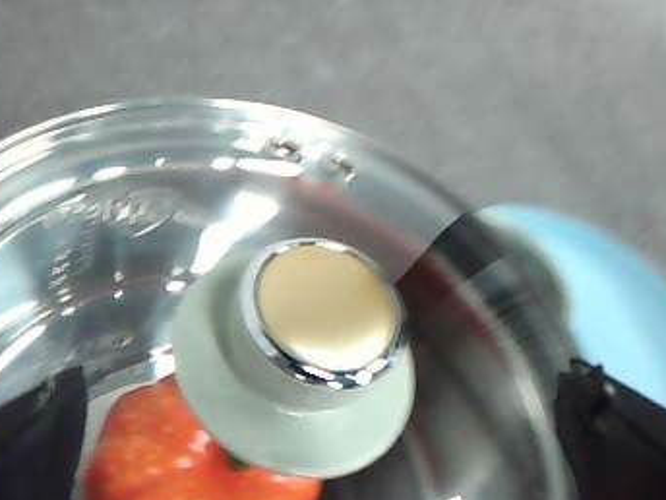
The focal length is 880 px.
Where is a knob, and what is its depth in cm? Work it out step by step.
Position in the image: (297, 351)
Edge pixels: (264, 254), (382, 372)
Apparent size = √((382 - 264)² + (372 - 254)²) = 167 px
Actual size ≈ 4.3 cm
Distance from the camera = focal length · actual size / apparent size = 880 · 4.3 / 167 = 22.7 cm
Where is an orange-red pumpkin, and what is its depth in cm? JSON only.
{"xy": [198, 493], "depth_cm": 26.8}
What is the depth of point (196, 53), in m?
0.557
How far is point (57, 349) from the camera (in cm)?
31.4
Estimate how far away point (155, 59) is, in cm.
54.2
